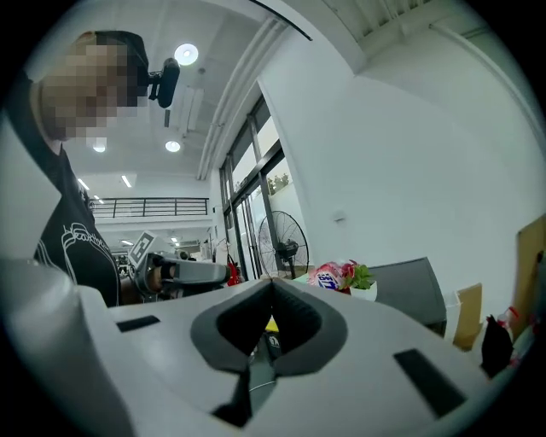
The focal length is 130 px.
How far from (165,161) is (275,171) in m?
4.609

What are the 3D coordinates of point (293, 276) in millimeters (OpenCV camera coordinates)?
(209, 607, 1219)

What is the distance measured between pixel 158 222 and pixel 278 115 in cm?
488.7

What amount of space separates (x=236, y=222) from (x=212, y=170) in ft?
8.536

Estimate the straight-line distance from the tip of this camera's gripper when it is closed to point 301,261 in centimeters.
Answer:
147.7

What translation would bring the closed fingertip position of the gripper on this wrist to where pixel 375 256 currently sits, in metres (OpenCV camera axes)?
(0.803, 0.253, 0.705)

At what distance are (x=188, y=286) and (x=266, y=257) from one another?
7.872ft

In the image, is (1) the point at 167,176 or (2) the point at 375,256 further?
(1) the point at 167,176

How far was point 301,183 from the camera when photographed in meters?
1.366

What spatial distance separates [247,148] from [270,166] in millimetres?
1243

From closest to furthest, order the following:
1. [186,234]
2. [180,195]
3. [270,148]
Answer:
[270,148] < [180,195] < [186,234]

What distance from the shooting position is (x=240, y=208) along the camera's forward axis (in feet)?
11.080

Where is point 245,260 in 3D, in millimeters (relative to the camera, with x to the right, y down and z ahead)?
(-693, 1135, 3184)

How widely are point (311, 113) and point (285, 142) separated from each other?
48.1cm

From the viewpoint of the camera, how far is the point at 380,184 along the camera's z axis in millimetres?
774

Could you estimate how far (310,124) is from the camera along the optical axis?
1.215 m

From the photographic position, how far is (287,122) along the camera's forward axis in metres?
1.468

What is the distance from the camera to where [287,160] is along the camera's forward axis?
149.8cm

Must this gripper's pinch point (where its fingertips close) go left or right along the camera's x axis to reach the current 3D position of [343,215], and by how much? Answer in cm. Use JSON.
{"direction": "right", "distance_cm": 62.0}

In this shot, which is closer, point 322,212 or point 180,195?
point 322,212

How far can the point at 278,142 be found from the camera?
1979 mm

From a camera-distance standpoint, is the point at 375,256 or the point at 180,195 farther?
the point at 180,195

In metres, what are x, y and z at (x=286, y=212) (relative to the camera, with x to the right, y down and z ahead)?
(0.223, -0.073, 2.037)

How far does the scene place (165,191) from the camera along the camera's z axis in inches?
157.69

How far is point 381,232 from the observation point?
30.85 inches

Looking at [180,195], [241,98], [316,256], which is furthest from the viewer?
[180,195]

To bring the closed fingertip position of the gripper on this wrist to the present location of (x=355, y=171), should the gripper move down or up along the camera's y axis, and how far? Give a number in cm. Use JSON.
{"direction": "up", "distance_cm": 42.0}
